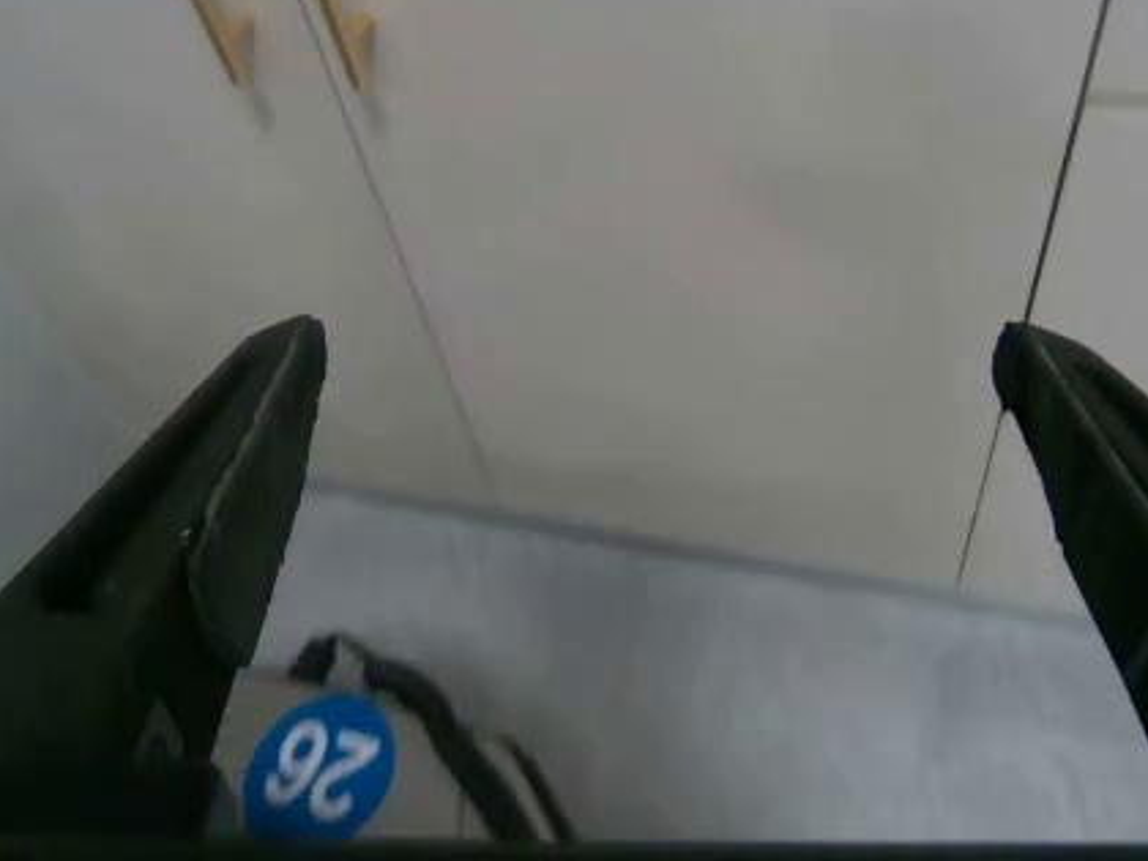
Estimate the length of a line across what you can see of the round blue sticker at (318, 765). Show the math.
Actual size ~ 9.5 cm
Edge pixels: (250, 765), (392, 765)
Size in the image = 392 - 250 = 142 px
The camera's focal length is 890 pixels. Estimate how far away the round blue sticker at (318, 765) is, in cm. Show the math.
Distance = focal length * actual size / size in the image = 890 * 9.5 / 142 = 59.5 cm
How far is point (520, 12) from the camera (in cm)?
45.3
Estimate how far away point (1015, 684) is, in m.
0.740
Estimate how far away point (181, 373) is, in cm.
86.9
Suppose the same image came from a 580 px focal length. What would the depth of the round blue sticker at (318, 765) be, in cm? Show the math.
Distance = focal length * actual size / size in the image = 580 * 9.5 / 142 = 38.8 cm
